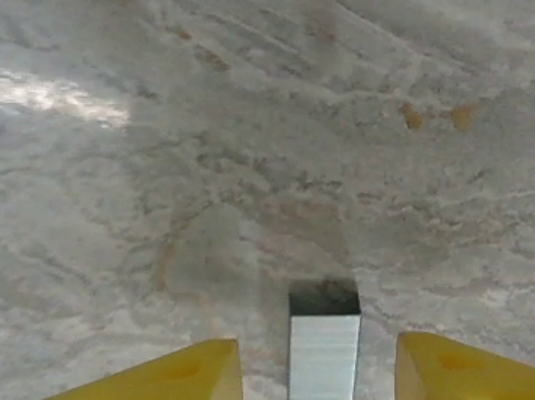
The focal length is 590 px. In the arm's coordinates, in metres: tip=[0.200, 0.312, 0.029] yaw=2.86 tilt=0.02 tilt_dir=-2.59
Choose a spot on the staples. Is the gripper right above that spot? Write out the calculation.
Staples: pixel (324, 367)
Going straight down, the gripper lands at: (318, 308)
Gap right in the picture ~ 0.000 m
Gap up in the picture ~ -0.016 m
Picture right, in the arm's axes = (cos(yaw), sin(yaw)) = (cos(2.86), sin(2.86)) = (-0.961, 0.278)
Picture up, in the arm's axes = (-sin(yaw), cos(yaw)) = (-0.278, -0.961)
Move = gap right * picture right + gap up * picture up = 0.000 * (-0.961, 0.278) + (-0.016) * (-0.278, -0.961) = (0.004, 0.015) m
Goal = tip + move = (0.200, 0.312) + (0.004, 0.015) = (0.204, 0.327) m
Length of the move = sqrt(0.004**2 + 0.015**2) = 0.016 m
Lined up (within 0.02 m)? 0.016 < 0.02, so yes
